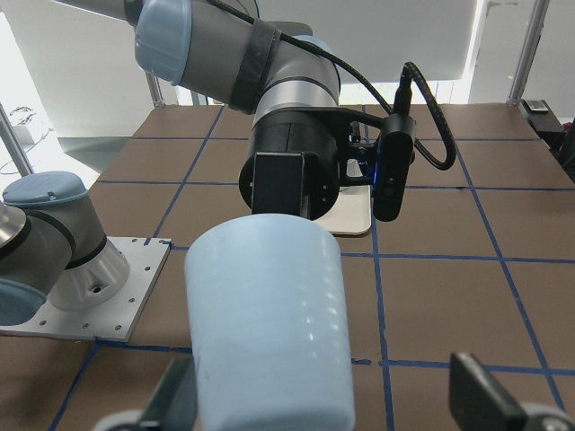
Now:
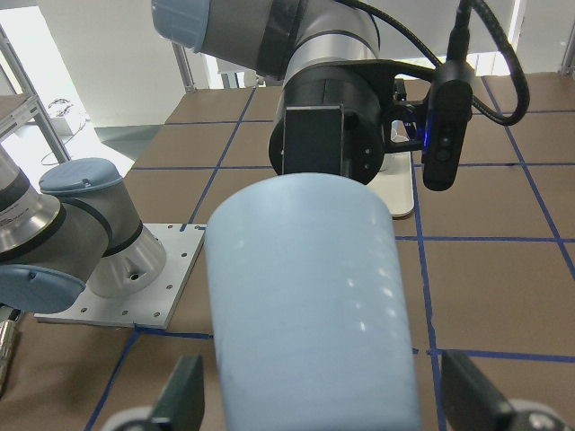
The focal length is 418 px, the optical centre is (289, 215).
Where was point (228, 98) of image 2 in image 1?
[196, 114]
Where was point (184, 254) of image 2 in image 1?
[147, 268]
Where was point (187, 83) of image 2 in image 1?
[155, 98]
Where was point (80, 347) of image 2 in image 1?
[38, 360]
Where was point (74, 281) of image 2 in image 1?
[35, 293]
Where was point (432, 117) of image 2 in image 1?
moved
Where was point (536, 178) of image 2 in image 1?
[483, 201]
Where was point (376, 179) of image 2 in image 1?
[337, 198]
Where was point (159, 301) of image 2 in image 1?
[121, 314]
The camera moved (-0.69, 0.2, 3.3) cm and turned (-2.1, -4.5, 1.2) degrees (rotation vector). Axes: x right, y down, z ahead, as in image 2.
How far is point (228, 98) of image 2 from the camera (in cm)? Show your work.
In image 1: (196, 114)
Lens distortion: small
Corrected for the turn = (196, 114) rotated by (2.1, 4.5, -1.2) degrees = (227, 101)
Parallax in y = 101 - 98 = 3 px, too small to triangulate
Estimated depth ≈ 137.2 cm
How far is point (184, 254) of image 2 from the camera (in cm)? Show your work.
In image 1: (147, 268)
Lens distortion: small
Corrected for the turn = (147, 268) rotated by (2.1, 4.5, -1.2) degrees = (184, 254)
Parallax in x = 184 - 184 = 0 px, too small to triangulate
Estimated depth ≈ 82.1 cm
